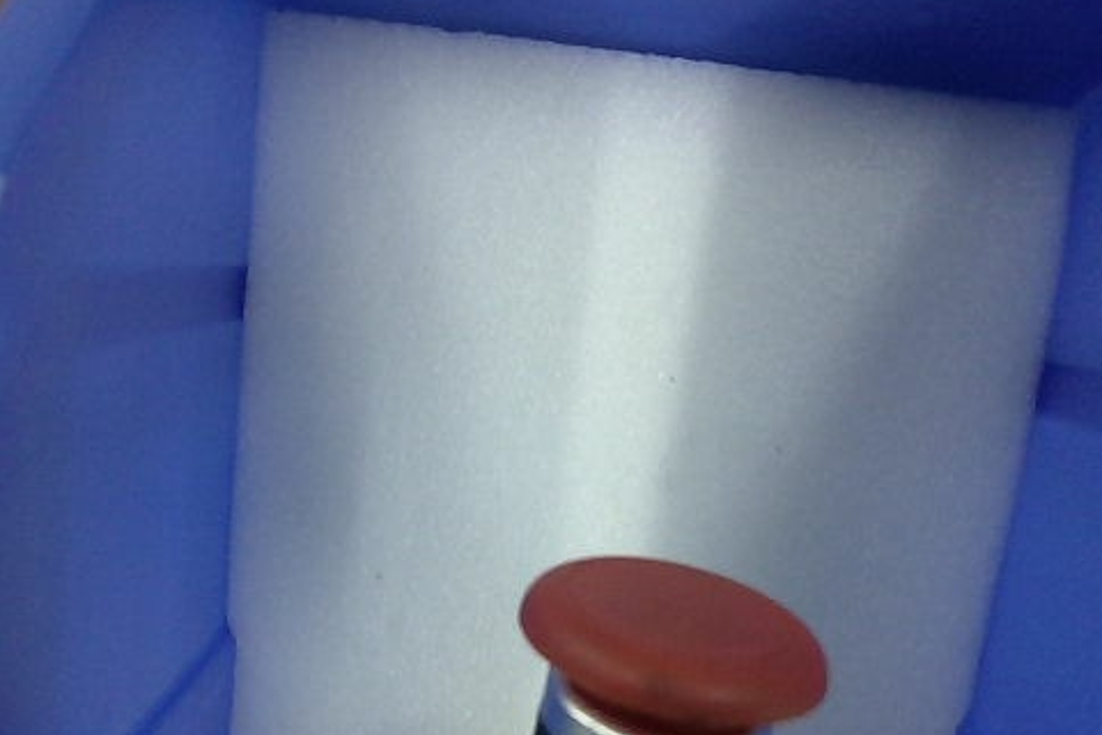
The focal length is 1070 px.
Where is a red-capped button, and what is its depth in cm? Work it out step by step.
Pixel: (673, 648)
Opposite edges: (525, 604), (819, 702)
Size in pixels = √((819 − 525)² + (702 − 604)²) = 310 px
Physical size ≈ 3.9 cm
Depth = focal length × physical size ÷ size in pixels = 1070 × 3.9 ÷ 310 = 13.5 cm
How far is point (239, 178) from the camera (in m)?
0.216
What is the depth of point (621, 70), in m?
0.224
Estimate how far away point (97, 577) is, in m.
0.168
